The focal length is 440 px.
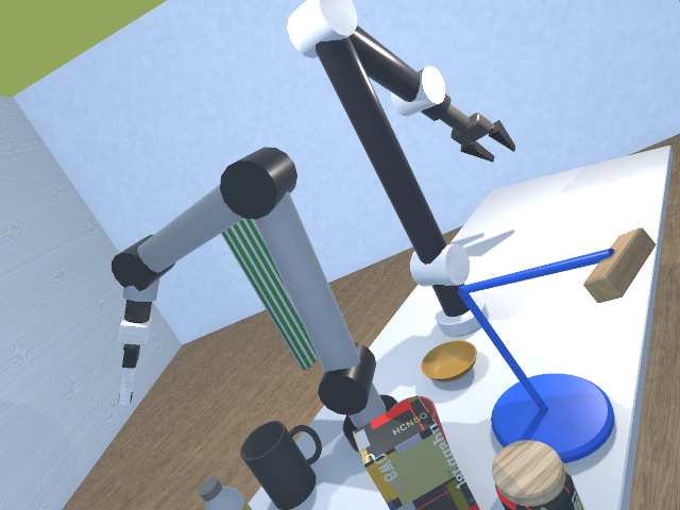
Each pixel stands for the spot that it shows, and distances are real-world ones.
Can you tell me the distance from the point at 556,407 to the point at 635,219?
1.955ft

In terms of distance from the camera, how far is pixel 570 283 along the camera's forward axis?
0.89 m

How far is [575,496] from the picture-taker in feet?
1.37

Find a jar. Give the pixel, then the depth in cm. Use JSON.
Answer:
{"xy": [533, 478], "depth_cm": 41.6}

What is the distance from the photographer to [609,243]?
953 mm

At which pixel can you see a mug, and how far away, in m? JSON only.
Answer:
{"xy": [281, 463], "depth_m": 0.677}

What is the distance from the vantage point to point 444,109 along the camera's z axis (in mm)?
985

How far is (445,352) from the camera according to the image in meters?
0.85

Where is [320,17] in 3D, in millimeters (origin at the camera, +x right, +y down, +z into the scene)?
(-31, -370, 692)

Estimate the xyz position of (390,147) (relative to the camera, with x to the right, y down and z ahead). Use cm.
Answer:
(9.0, -19.2, 78.9)

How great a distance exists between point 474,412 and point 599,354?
21.4 centimetres

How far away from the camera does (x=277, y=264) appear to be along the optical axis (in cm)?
64.1

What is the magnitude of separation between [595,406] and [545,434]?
0.251 feet

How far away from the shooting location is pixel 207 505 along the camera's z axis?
2.041ft

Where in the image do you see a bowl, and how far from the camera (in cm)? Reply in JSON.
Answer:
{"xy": [449, 360], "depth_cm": 84.0}

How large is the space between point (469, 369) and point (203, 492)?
0.46m

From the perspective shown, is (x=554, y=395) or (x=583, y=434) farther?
(x=554, y=395)

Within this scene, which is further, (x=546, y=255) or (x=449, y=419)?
(x=546, y=255)

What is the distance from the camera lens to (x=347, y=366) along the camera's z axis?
0.69 m

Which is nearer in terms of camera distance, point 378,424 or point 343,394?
point 378,424
